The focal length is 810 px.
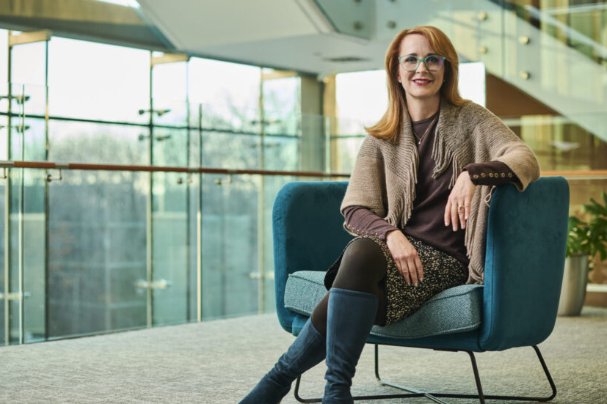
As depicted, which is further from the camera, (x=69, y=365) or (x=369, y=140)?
(x=69, y=365)

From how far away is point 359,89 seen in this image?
34.1 feet

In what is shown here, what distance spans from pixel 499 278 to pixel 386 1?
19.3 feet

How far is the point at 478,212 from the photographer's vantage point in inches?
88.6

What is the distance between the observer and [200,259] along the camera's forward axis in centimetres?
526

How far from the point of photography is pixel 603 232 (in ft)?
16.3

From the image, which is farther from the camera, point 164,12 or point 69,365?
point 164,12

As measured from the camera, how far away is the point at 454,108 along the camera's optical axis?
242cm

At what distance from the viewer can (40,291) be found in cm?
447

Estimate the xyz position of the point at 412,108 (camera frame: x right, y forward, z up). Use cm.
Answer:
(33, 246, 28)

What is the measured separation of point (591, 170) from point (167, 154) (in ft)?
9.29

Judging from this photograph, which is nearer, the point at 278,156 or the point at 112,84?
the point at 278,156

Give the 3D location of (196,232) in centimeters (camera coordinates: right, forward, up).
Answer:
(-69, 519, -19)

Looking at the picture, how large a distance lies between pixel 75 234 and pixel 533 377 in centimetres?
365

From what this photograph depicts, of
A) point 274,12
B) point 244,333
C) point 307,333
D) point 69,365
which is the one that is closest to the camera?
point 307,333

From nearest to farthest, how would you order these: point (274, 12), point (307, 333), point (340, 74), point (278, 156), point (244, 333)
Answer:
point (307, 333) < point (244, 333) < point (278, 156) < point (274, 12) < point (340, 74)

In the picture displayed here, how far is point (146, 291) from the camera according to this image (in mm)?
5371

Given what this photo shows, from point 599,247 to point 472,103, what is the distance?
295 cm

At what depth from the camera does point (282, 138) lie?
5.63 metres

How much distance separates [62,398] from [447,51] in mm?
1650

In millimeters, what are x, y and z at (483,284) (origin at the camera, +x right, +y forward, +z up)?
(499, 2231, -230)

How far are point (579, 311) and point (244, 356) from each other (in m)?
2.42

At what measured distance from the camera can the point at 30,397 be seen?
2646mm
